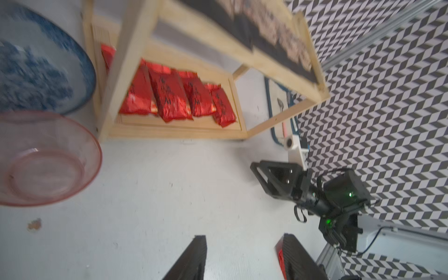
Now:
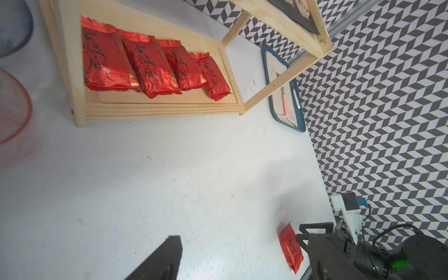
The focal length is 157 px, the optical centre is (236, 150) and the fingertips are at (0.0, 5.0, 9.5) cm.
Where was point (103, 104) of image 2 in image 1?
[125, 126]
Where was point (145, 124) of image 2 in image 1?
[159, 144]
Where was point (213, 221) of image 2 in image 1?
[222, 241]
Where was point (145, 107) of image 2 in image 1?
[161, 129]
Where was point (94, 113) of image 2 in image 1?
[117, 133]
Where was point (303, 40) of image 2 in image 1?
[305, 90]
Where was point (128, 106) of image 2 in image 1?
[146, 128]
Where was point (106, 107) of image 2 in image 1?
[127, 128]
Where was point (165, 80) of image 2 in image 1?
[180, 107]
